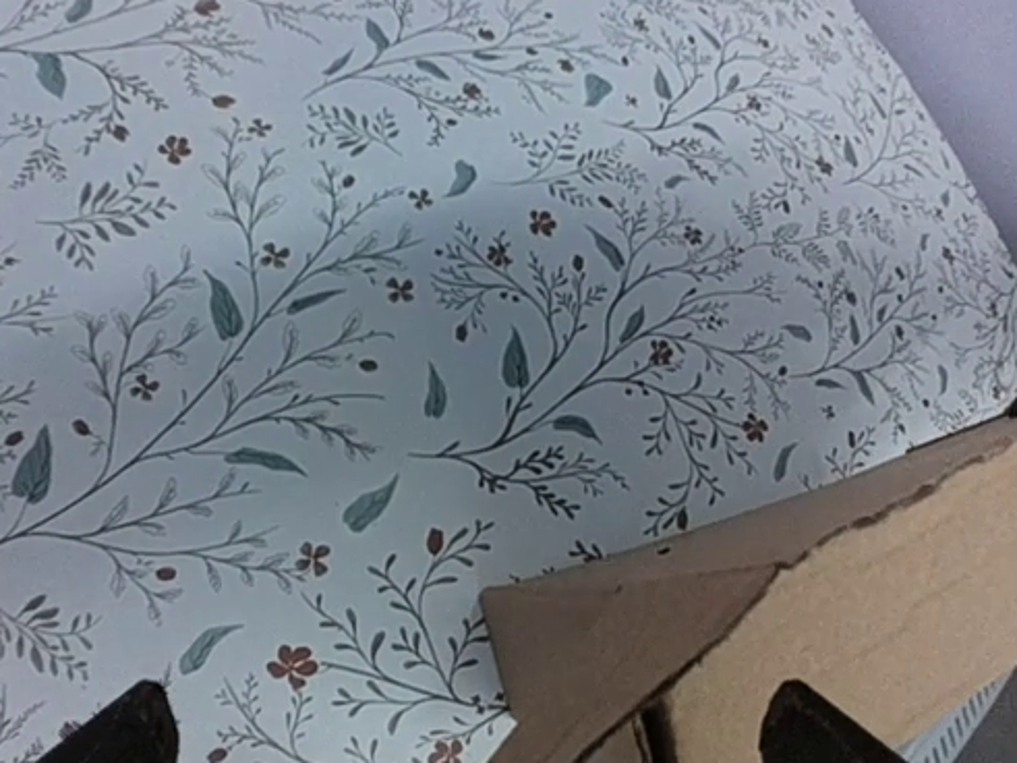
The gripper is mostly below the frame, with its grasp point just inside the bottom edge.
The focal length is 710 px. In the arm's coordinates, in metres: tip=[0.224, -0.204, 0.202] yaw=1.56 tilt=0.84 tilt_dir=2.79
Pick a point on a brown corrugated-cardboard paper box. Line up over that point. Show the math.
Brown corrugated-cardboard paper box: pixel (895, 587)
Where the gripper would land: (303, 651)
Offset right in the picture ≈ 0.104 m
Offset up in the picture ≈ 0.017 m
Picture right, in the arm's axes = (cos(yaw), sin(yaw)) = (cos(1.56), sin(1.56)) = (0.011, 1.000)
Picture up, in the arm's axes = (-sin(yaw), cos(yaw)) = (-1.000, 0.011)
Move = offset right · picture right + offset up · picture up = 0.104 · (0.011, 1.000) + 0.017 · (-1.000, 0.011) = (-0.016, 0.104) m
Goal = tip + move = (0.224, -0.204) + (-0.016, 0.104) = (0.208, -0.100) m
Length of the move = √((-0.016)² + 0.104²) = 0.105 m
Already lined up (within 0.02 m)? 0.105 ≥ 0.02, so no
